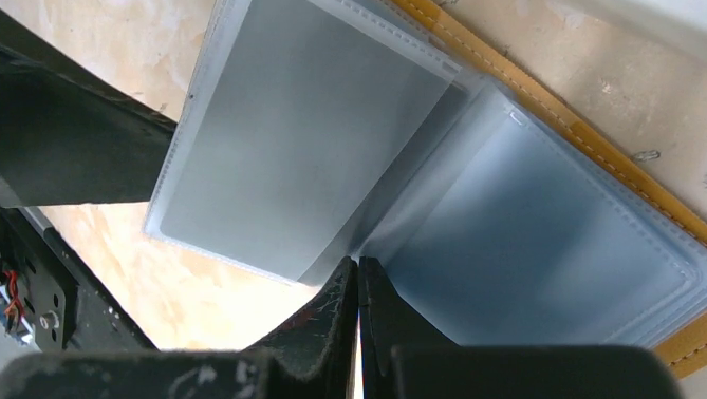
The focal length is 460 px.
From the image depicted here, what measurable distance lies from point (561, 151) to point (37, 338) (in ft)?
1.271

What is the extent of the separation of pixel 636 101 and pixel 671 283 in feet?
0.132

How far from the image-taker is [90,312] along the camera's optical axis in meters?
0.303

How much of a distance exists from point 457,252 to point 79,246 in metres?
0.265

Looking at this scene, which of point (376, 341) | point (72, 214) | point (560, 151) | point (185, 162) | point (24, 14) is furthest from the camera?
point (72, 214)

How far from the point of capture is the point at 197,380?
0.107 feet

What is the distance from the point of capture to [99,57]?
0.225 meters

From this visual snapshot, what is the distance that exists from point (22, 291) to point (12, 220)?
5.4 centimetres

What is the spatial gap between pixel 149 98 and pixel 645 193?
0.644 ft

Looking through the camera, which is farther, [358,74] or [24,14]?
[24,14]

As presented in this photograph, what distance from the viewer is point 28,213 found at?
327 mm

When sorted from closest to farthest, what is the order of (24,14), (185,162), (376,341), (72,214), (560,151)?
(376,341) < (560,151) < (185,162) < (24,14) < (72,214)

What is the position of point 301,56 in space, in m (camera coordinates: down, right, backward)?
(-0.032, -0.012, -0.104)

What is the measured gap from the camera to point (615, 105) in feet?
0.332

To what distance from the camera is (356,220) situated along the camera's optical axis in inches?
5.15

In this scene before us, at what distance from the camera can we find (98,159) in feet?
0.432

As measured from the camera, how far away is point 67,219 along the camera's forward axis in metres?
0.295

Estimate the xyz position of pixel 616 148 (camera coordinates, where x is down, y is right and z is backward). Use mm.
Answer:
(-12, 61, -103)

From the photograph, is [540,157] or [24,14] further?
[24,14]

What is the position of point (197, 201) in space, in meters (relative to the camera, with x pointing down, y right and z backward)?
(0.000, -0.043, -0.128)

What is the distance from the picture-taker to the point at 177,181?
125 mm

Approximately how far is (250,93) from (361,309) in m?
0.057

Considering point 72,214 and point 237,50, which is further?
point 72,214
